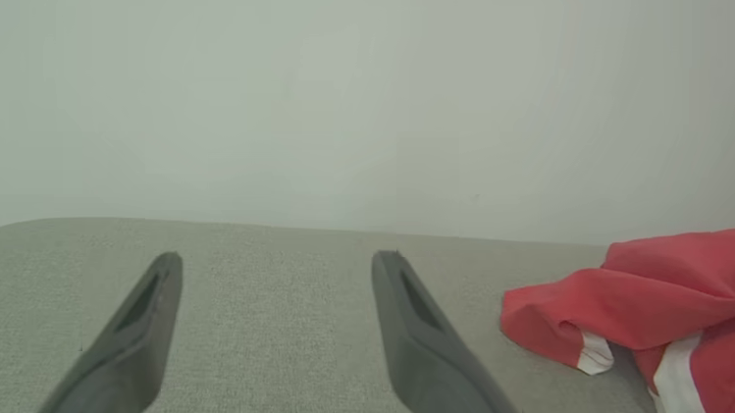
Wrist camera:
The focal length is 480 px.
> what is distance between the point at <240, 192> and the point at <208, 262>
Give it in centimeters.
24.8
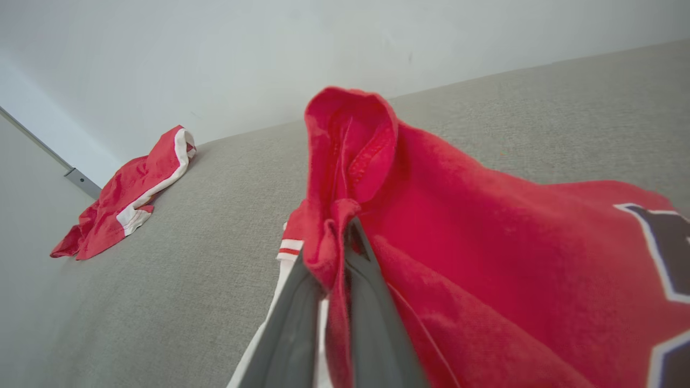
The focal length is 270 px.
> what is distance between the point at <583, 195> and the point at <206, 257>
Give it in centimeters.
29.3
